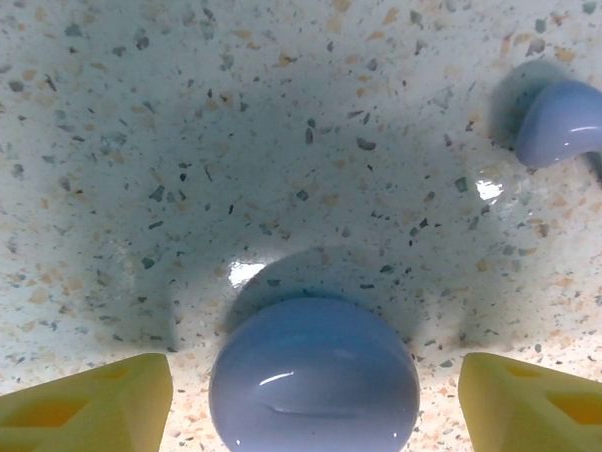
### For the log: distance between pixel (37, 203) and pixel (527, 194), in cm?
Roughly 10.7 cm.

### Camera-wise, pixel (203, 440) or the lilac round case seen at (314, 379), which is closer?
The closer one is the lilac round case seen at (314, 379).

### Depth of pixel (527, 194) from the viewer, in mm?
About 83 mm.

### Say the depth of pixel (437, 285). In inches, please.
Close to 3.6 in.

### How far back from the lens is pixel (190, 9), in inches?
It's 2.8 in away.

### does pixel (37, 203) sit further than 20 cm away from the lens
no

